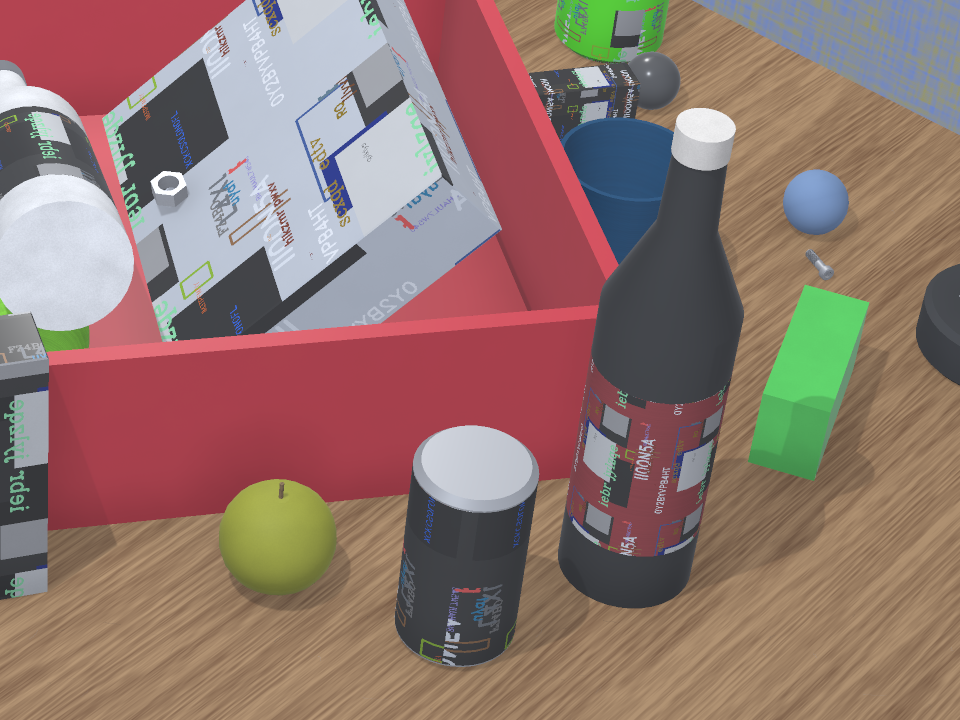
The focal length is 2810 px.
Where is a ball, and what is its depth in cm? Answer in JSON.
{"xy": [815, 202], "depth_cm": 182.2}
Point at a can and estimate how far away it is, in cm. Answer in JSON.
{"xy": [465, 545], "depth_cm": 145.3}
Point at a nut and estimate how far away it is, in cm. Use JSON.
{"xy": [169, 182], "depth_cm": 169.2}
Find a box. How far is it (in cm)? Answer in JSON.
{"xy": [297, 172], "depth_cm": 163.5}
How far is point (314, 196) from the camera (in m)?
1.61
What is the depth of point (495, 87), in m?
1.78
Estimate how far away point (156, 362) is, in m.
1.50
